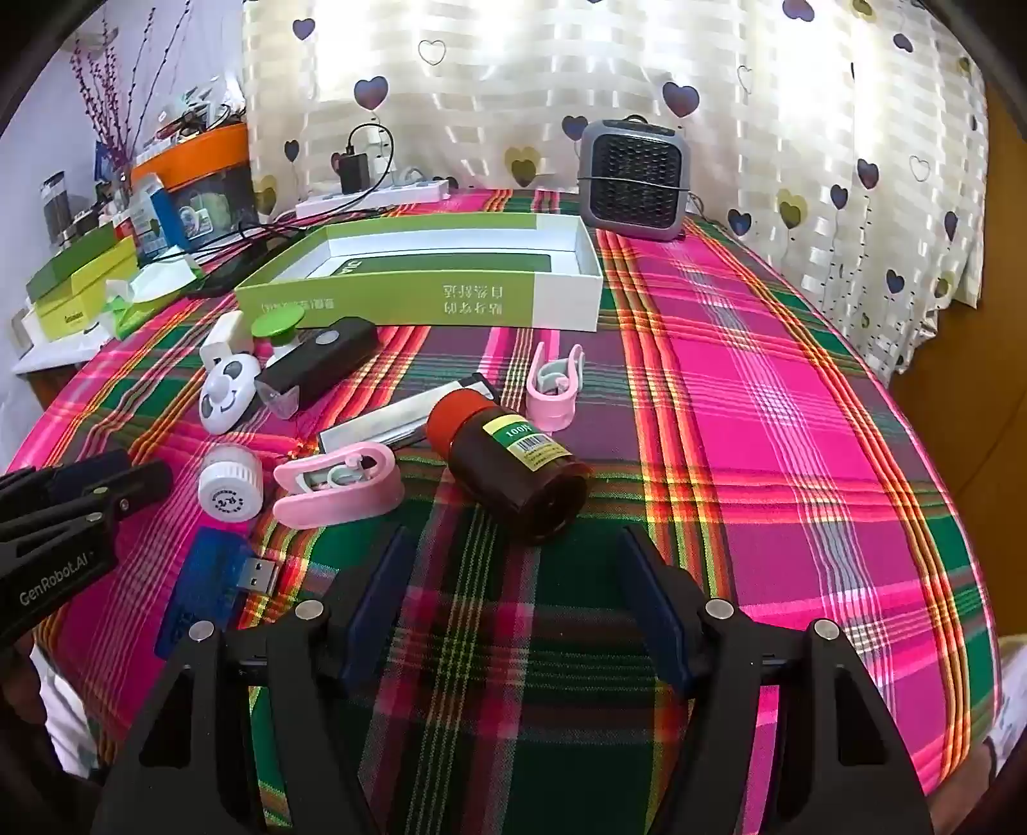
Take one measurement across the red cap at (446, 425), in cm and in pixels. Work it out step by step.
Real span ≈ 2.5 cm
Opposite edges: (430, 444), (477, 392)
Span in the image = sqrt((477 - 430)^2 + (444 - 392)^2) = 70 px
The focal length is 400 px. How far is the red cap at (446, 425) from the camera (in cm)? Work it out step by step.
Depth = focal length * real span / span in the image = 400 * 2.5 / 70 = 14.3 cm
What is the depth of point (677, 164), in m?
0.311
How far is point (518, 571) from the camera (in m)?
0.117
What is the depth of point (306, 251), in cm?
29.0
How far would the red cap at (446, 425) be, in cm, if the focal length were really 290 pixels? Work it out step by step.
Depth = focal length * real span / span in the image = 290 * 2.5 / 70 = 10.4 cm
